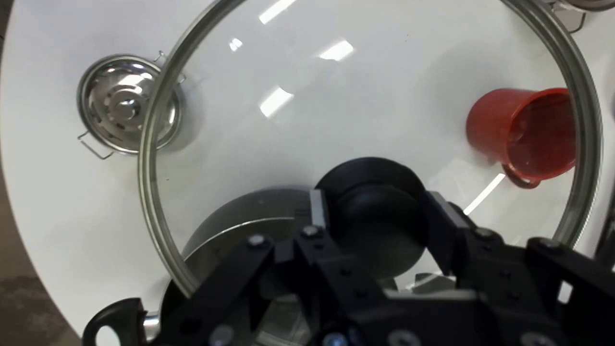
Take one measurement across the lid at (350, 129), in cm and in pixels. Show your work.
Physical size ≈ 24.7 cm
Opposite edges: (139, 156), (596, 98)
Size in pixels = √((596 − 139)² + (156 − 98)²) = 461 px
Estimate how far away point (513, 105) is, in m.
0.357
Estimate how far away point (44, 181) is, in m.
0.404
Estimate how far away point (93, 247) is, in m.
0.435
